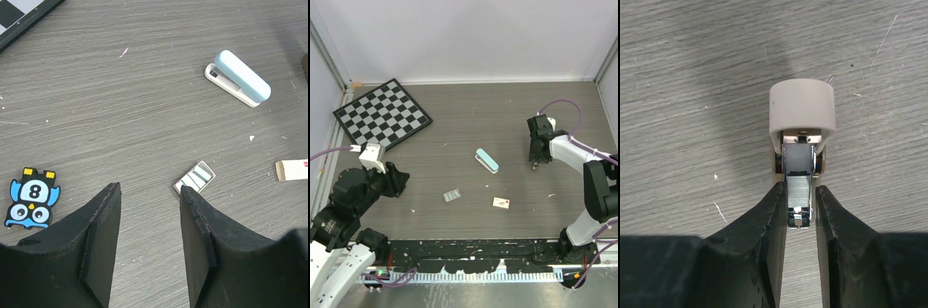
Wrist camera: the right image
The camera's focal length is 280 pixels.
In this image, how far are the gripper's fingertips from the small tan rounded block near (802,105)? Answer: around 7.1 cm
